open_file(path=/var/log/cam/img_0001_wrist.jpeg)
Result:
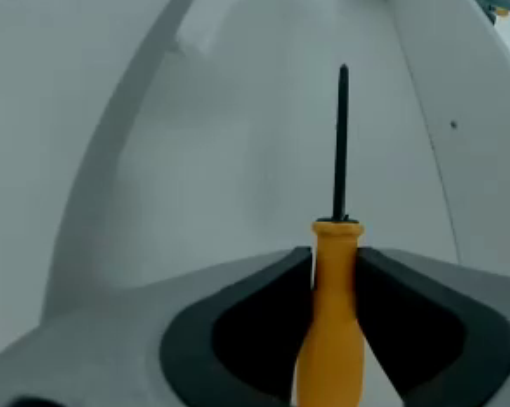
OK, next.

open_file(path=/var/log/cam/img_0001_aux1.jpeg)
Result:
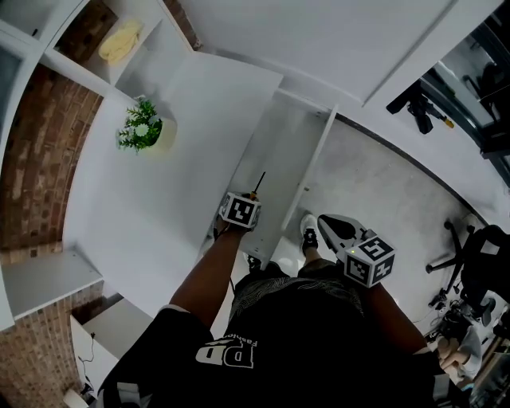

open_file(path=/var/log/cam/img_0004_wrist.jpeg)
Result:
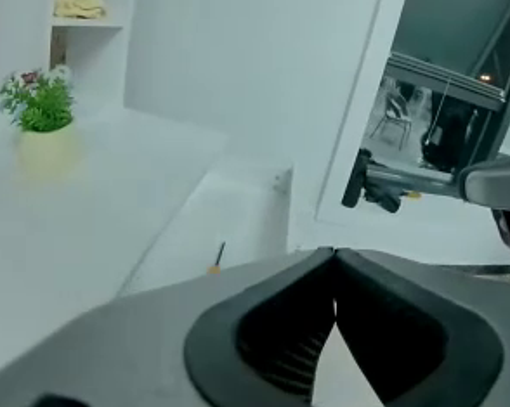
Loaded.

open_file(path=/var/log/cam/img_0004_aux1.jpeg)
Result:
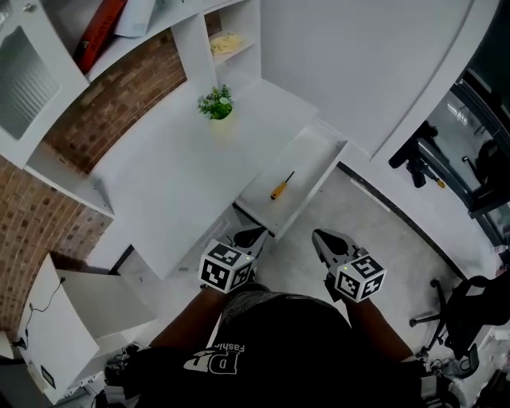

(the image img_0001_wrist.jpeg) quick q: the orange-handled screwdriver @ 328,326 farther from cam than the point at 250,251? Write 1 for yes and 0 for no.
0
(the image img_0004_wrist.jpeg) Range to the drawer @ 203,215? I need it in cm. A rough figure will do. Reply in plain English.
The drawer @ 203,215 sits about 65 centimetres away.
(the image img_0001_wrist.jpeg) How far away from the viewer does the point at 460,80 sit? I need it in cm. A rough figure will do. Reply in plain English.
Looks like 15 centimetres.
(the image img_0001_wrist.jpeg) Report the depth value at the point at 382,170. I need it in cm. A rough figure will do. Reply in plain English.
20 centimetres from the camera.
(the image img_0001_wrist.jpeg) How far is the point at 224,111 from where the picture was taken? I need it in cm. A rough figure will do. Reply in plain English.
I'd say 23 centimetres.
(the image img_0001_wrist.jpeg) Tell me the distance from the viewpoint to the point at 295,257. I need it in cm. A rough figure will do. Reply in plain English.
10 centimetres from the camera.
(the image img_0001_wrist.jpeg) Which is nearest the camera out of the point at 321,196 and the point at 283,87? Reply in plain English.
The point at 321,196.
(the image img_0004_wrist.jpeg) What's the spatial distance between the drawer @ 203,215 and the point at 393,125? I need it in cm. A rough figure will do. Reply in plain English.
I get 117 centimetres.
